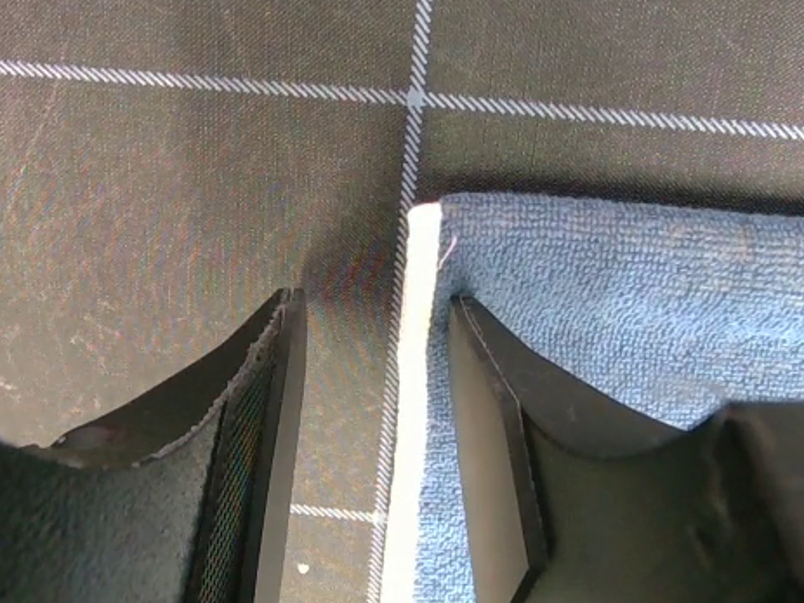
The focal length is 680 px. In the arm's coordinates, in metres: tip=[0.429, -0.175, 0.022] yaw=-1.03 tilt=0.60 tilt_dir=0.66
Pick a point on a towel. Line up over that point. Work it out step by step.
Towel: pixel (685, 311)
Spot straight below the gripper: (377, 299)
Offset right in the picture ≈ 0.066 m
Offset up in the picture ≈ 0.001 m
Picture right, in the arm's axes = (cos(yaw), sin(yaw)) = (cos(-1.03), sin(-1.03)) = (0.515, -0.857)
Picture up, in the arm's axes = (-sin(yaw), cos(yaw)) = (0.857, 0.515)
Move = offset right * picture right + offset up * picture up = 0.066 * (0.515, -0.857) + 0.001 * (0.857, 0.515) = (0.035, -0.056) m
New position = tip + move = (0.429, -0.175) + (0.035, -0.056) = (0.464, -0.231) m
Distance to move = sqrt(0.035^2 + (-0.056)^2) = 0.066 m
Already lined up (within 0.02 m)? 0.066 >= 0.02, so no
